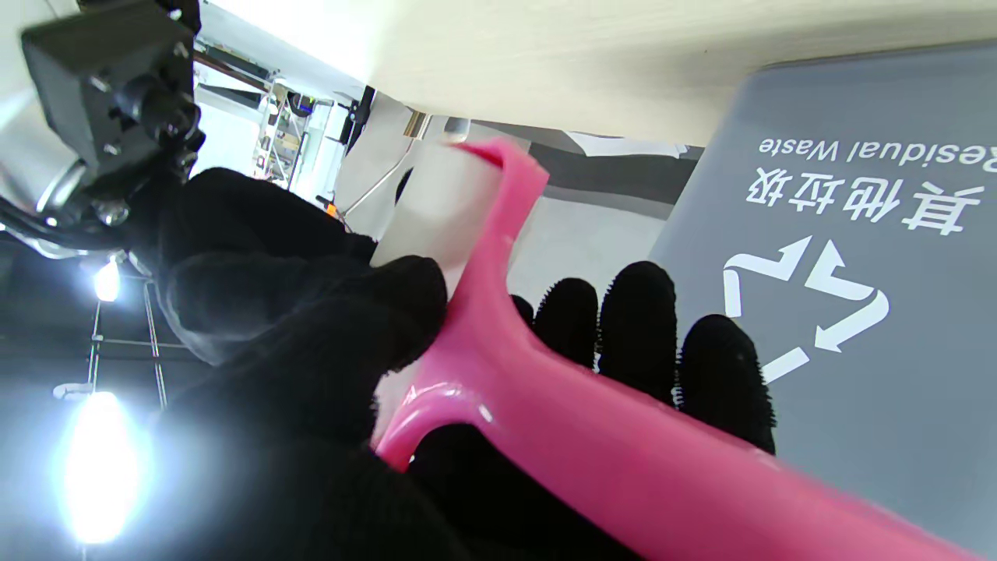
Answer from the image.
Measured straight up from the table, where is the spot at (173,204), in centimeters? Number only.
18.4
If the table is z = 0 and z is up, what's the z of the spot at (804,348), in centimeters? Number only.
15.0
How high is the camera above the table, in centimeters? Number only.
14.4
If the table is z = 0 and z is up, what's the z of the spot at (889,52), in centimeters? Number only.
0.0
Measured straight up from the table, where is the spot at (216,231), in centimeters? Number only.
18.8
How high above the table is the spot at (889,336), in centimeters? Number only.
13.2
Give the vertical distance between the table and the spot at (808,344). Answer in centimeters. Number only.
14.7
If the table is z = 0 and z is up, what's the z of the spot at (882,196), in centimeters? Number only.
7.3
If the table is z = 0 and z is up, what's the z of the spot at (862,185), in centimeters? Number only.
6.8
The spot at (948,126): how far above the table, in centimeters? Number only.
3.9
